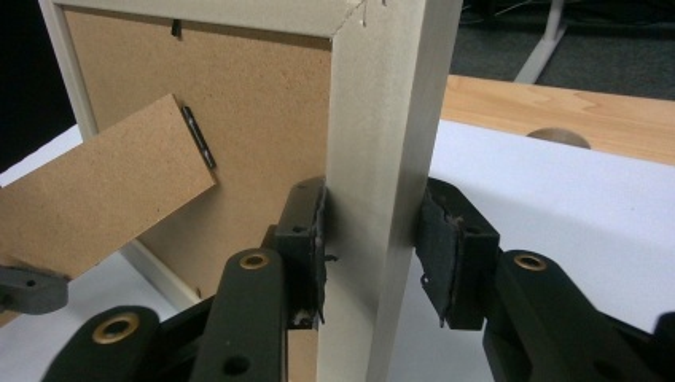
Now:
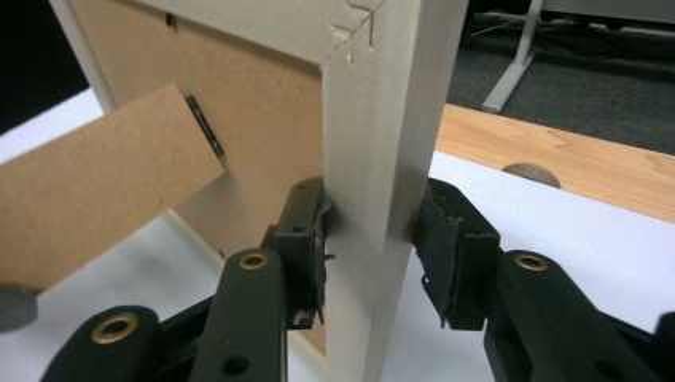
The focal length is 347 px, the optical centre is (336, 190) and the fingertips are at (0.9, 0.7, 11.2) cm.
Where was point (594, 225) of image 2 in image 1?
[628, 183]
